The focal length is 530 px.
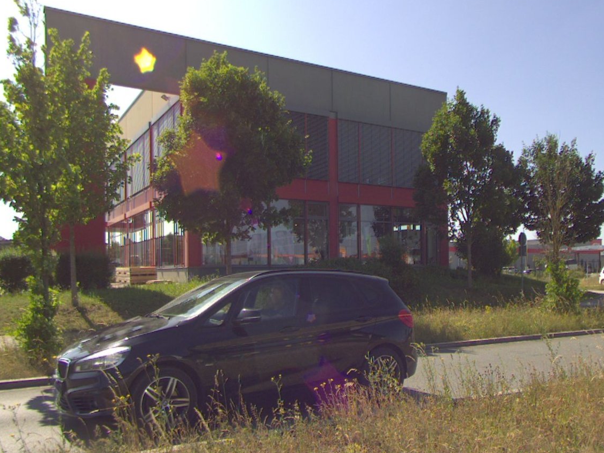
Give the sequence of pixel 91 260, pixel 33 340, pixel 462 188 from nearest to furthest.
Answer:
pixel 33 340 < pixel 91 260 < pixel 462 188

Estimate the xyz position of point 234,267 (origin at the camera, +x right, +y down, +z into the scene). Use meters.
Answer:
(-3.39, 1.99, 26.02)

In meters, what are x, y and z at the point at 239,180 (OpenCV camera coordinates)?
(-2.08, -1.44, 17.41)

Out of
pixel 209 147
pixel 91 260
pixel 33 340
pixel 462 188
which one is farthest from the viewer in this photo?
pixel 462 188

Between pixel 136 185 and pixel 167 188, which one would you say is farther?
pixel 136 185

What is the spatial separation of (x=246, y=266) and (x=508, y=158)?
1317 centimetres

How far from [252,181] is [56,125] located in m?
10.4

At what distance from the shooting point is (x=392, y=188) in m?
31.8

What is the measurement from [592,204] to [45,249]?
27636 millimetres

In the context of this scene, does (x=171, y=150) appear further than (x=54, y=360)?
Yes

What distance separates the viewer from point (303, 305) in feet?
21.4

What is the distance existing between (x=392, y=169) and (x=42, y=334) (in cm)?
2560

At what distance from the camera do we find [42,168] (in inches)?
352

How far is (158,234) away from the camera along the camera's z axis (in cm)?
2885

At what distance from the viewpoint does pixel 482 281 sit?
27.3 meters

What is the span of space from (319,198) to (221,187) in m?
13.3

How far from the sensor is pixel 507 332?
13295mm

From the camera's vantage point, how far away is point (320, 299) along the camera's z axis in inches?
251

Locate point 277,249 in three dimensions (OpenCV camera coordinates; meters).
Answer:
(-1.32, 1.20, 28.16)

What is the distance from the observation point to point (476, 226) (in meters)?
25.8

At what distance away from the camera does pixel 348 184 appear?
1187 inches

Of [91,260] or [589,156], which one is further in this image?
[589,156]

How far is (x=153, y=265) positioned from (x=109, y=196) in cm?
1187
